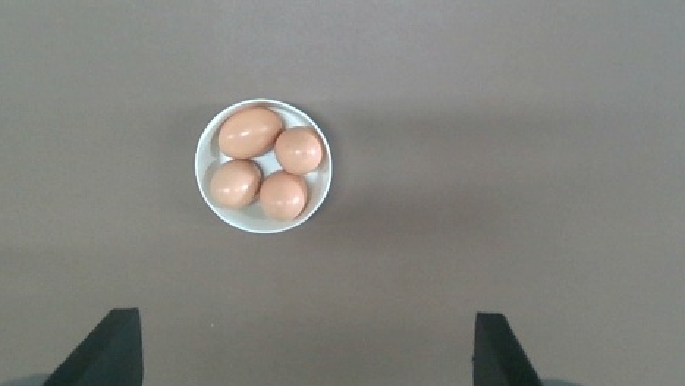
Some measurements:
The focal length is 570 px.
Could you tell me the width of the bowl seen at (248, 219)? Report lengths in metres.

0.119 m

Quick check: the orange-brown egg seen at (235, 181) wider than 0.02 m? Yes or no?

yes

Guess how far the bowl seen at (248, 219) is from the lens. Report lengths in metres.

0.501 m

